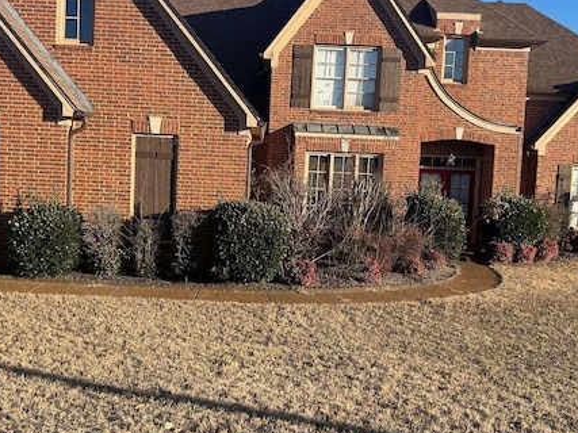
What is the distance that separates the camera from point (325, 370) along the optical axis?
252 inches

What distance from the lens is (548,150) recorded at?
56.4 feet

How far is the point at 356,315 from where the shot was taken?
29.4 feet

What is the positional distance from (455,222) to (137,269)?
7588mm

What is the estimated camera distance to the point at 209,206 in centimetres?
1207

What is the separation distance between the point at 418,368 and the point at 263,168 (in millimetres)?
9236

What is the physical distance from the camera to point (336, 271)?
11582 mm

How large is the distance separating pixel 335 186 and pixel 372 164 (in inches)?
47.5

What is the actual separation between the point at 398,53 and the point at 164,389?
11.7m

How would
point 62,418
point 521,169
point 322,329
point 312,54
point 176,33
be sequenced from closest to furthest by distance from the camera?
1. point 62,418
2. point 322,329
3. point 176,33
4. point 312,54
5. point 521,169

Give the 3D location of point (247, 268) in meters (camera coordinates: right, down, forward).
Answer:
(-0.79, 0.97, 10.62)

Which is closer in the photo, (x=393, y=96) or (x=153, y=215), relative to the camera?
(x=153, y=215)

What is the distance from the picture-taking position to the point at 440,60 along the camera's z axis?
17.2 metres

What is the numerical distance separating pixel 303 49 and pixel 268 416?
11433 mm

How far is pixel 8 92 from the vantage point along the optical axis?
423 inches

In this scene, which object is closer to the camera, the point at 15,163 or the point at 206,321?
the point at 206,321

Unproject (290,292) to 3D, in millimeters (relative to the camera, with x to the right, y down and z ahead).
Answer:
(19, 1379, 10367)

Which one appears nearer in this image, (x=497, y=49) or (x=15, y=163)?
(x=15, y=163)

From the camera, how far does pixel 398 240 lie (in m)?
12.1

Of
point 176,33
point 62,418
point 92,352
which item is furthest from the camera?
point 176,33

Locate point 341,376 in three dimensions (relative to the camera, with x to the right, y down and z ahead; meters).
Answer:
(0.56, 1.71, 6.18)

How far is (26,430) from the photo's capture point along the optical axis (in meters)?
4.55

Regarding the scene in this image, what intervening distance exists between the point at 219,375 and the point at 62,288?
489 cm
